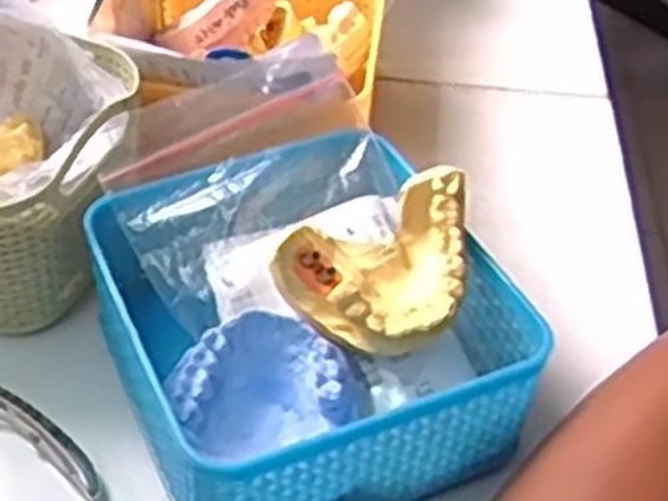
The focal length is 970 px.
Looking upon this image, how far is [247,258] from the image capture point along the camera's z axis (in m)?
0.377

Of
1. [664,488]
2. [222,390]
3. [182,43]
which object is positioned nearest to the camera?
[664,488]

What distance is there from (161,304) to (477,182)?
18.5 centimetres

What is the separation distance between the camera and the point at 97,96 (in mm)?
406

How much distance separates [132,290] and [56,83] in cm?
11.7

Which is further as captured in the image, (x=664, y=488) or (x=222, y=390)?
(x=222, y=390)

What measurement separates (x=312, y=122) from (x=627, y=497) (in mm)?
174

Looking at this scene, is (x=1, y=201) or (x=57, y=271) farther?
(x=57, y=271)

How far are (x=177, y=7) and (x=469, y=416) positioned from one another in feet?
0.970

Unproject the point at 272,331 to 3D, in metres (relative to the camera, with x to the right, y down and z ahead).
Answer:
(-0.023, 0.029, 0.353)

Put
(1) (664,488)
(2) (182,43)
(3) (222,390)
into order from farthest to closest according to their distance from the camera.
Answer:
(2) (182,43)
(3) (222,390)
(1) (664,488)

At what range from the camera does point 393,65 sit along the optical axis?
555 mm

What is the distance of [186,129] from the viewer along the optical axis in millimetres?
380

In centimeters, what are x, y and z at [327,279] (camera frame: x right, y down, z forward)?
(-0.4, 1.0, 34.9)

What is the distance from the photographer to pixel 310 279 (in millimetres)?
350

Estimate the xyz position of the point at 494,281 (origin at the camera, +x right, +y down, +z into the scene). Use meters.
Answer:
(0.054, 0.010, 0.361)

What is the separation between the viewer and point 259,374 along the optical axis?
36.0cm

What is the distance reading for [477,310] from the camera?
0.373 meters

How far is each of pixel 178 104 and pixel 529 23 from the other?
0.278 m

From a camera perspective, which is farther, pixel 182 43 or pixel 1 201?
pixel 182 43

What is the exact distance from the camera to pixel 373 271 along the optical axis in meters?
0.360

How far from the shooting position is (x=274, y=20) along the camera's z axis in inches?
19.99

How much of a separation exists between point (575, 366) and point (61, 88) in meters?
0.248
